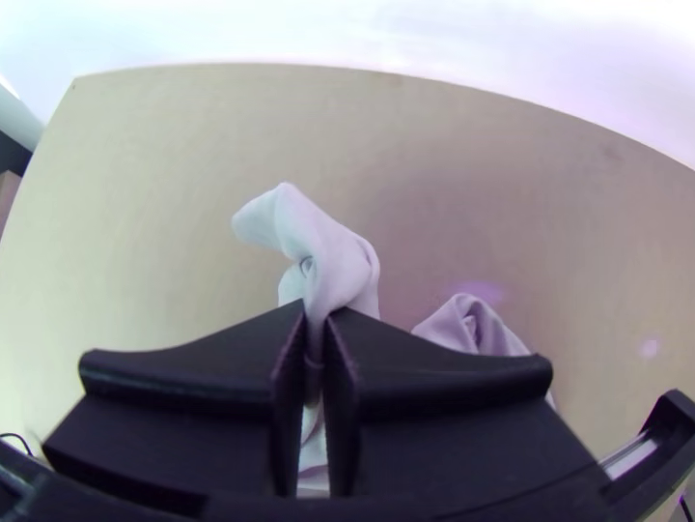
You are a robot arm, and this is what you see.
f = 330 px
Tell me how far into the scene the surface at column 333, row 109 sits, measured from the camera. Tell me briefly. Looks like 339 mm.
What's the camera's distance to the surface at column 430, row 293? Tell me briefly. Roughly 291 mm.
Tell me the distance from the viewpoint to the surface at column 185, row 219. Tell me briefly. Roughly 322 mm from the viewpoint.
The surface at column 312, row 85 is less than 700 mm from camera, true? yes
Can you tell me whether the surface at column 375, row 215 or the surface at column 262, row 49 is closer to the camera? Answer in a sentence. It's the surface at column 375, row 215.
